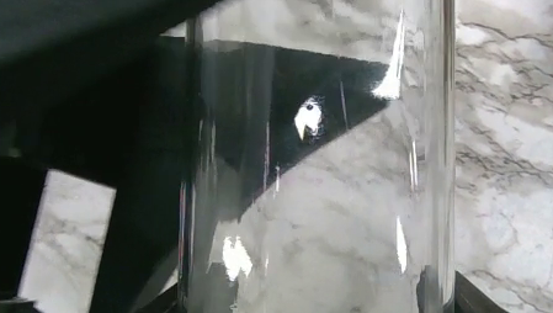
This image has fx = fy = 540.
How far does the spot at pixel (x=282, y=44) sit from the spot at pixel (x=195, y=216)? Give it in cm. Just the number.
4.0
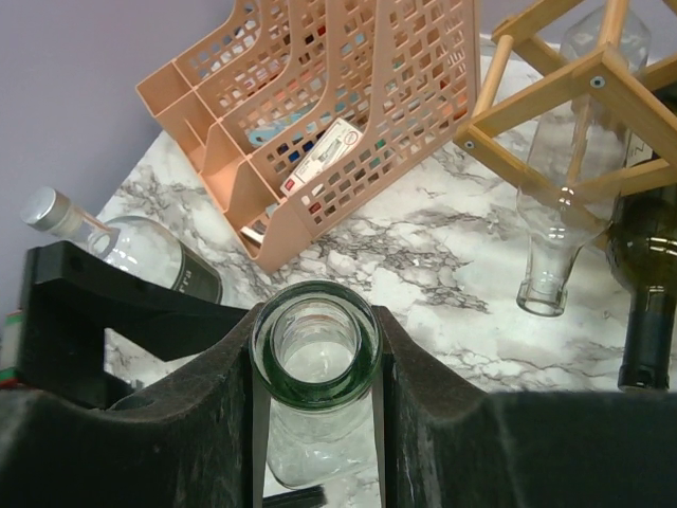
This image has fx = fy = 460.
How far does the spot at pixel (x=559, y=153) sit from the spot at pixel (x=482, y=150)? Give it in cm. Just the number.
5.7
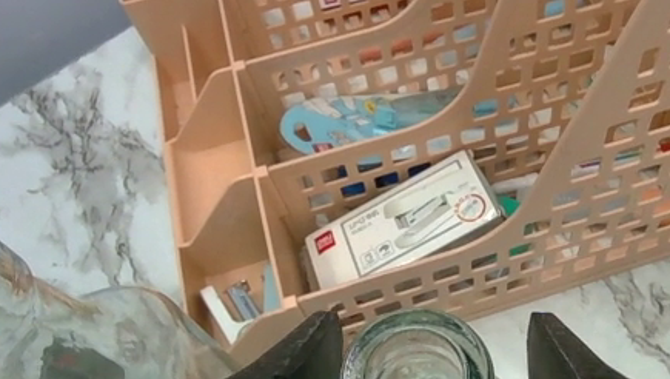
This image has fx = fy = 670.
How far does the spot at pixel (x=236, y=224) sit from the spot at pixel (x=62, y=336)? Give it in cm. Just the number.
22.1
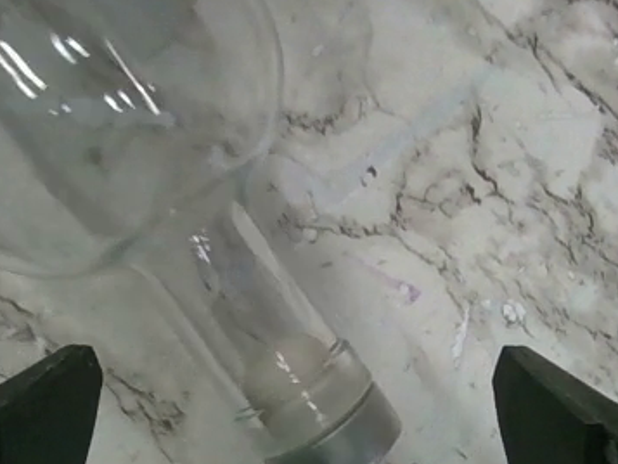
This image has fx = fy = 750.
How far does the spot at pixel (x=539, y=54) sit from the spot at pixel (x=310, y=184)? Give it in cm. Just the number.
8.0
